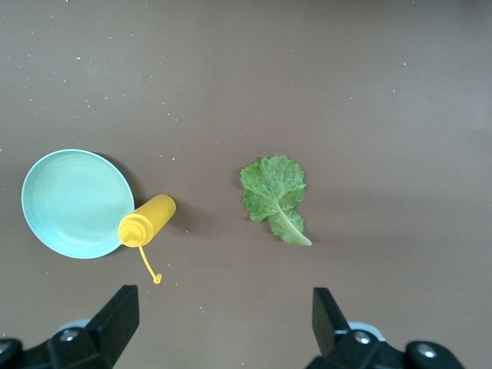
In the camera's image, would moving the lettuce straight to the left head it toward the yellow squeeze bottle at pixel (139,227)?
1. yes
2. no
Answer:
1
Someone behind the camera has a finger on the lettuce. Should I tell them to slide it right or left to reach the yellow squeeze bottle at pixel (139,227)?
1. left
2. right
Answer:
1
